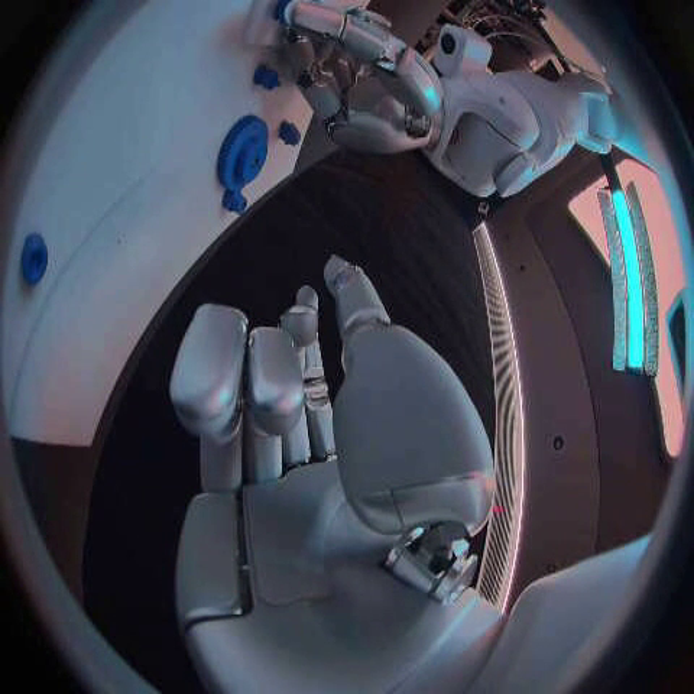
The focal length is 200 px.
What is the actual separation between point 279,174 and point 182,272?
7.45 inches

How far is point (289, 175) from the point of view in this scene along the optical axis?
0.939ft

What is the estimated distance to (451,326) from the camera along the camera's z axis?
1.17 metres

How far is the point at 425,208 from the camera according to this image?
1497mm

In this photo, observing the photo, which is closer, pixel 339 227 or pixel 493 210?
pixel 339 227

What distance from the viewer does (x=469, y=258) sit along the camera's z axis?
173.1cm

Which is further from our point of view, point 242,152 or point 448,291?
point 448,291

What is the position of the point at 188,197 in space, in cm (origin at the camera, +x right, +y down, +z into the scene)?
(-12.7, -9.9, 11.4)

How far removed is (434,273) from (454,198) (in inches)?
64.18

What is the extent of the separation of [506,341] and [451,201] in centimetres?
167.3

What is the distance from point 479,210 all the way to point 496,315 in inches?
55.54

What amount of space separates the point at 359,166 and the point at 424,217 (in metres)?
0.65

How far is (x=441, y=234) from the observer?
1502mm

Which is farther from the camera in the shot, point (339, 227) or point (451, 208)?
point (451, 208)

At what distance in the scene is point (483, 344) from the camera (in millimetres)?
1361

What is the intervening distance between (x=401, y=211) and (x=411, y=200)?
0.959 ft

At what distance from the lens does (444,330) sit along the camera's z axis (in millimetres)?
1112

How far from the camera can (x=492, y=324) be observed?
4.812ft

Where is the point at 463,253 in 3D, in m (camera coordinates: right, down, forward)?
(1.234, -0.756, 1.666)

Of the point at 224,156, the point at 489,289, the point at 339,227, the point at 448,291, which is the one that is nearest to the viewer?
the point at 224,156

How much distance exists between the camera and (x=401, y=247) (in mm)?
1109

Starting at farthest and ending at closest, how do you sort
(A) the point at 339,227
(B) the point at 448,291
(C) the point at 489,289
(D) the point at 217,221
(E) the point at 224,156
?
(C) the point at 489,289 → (B) the point at 448,291 → (A) the point at 339,227 → (D) the point at 217,221 → (E) the point at 224,156

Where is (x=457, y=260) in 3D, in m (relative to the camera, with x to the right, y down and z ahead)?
(1.055, -0.626, 1.527)
